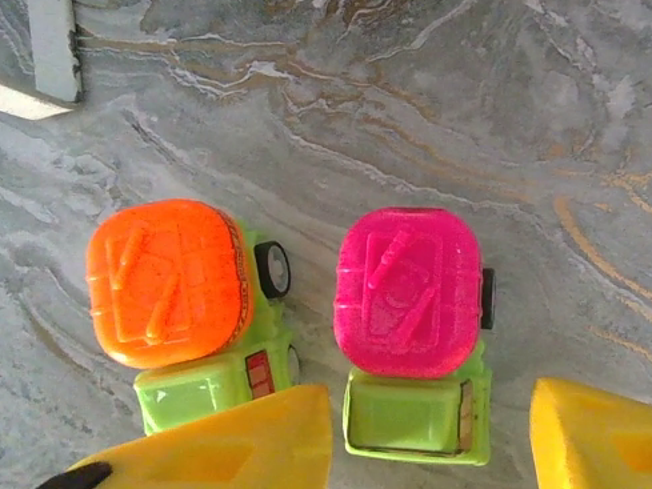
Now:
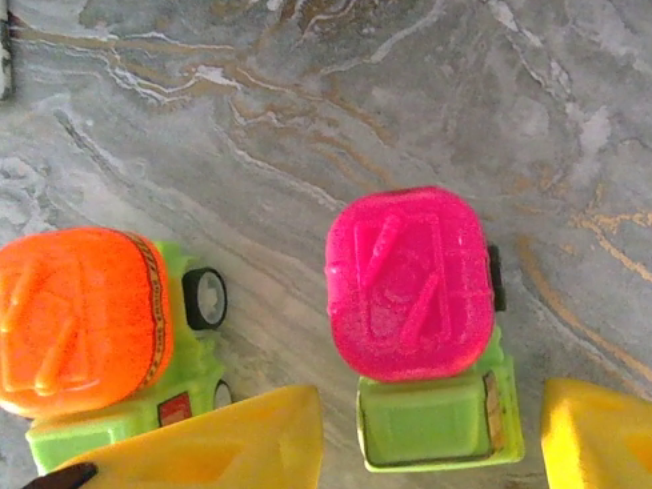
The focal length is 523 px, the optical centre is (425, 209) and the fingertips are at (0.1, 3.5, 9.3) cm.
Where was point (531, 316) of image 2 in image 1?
[573, 269]
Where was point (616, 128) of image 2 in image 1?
[640, 95]
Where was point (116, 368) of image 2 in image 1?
[213, 320]
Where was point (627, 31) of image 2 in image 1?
[644, 7]
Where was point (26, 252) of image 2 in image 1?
[129, 220]
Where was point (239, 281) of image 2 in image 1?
[300, 254]
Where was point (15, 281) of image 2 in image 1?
[123, 245]
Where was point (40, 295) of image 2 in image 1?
[145, 256]
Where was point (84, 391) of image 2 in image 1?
[186, 341]
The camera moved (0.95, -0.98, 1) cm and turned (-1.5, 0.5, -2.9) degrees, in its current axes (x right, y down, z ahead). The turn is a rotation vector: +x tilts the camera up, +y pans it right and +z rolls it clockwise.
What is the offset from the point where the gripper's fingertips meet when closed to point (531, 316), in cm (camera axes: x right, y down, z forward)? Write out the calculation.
Same point in image 1: (573, 269)
Lens distortion: small
With the camera's turn undone = (573, 269) rotated by (1.5, -0.5, 2.9) degrees = (565, 262)
Shift in y = 262 - 316 = -54 px
Pixels from centre = 262 - 209 = 53 px
Depth = (focal length · move down - pixels from centre · move ahead) / shift = (523 · (-0.98) - 53 · 1) / (-54) = (-512.54 - 53) / (-54) = -565.54 / (-54) = 10.5 cm
Right of the camera = (x - centre x) · depth / focal length = (531 - 425) · 10.5 / 523 = 2.1 cm
Down from the camera = (y - centre y) · depth / focal length = (316 - 209) · 10.5 / 523 = 2.1 cm
From the fingertips = (right, down, depth) - fingertips = (2.1, 2.1, 10.5) - (0.1, 3.5, 9.3) = (2.0, -1.4, 1.2) cm
Between the fingers? no
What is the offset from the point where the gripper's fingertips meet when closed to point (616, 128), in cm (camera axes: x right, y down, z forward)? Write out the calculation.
Same point in image 1: (640, 95)
Lens distortion: small
With the camera's turn undone = (640, 95) rotated by (1.5, -0.5, 2.9) degrees = (642, 92)
Shift in y = 92 - 128 = -36 px
Pixels from centre = 92 - 209 = -117 px
Depth = (focal length · move down - pixels from centre · move ahead) / shift = (523 · (-0.98) - (-117) · 1) / (-36) = (-512.54 - (-117)) / (-36) = -395.54 / (-36) = 11.0 cm
Right of the camera = (x - centre x) · depth / focal length = (616 - 425) · 11.0 / 523 = 4.0 cm
Down from the camera = (y - centre y) · depth / focal length = (128 - 209) · 11.0 / 523 = -1.7 cm
From the fingertips = (right, down, depth) - fingertips = (4.0, -1.7, 11.0) - (0.1, 3.5, 9.3) = (3.9, -5.2, 1.7) cm
Between the fingers? no
